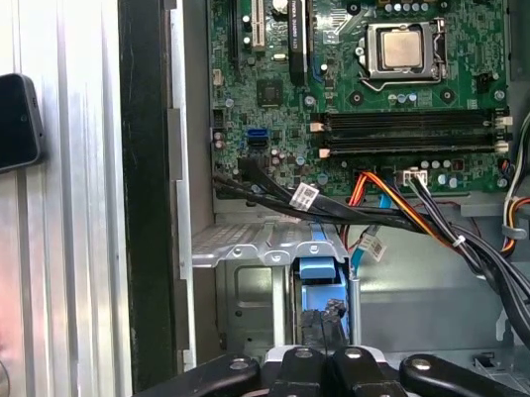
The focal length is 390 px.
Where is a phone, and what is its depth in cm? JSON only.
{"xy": [8, 124], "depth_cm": 32.8}
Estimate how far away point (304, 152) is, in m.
0.322
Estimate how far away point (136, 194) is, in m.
0.167
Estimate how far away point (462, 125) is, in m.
0.317
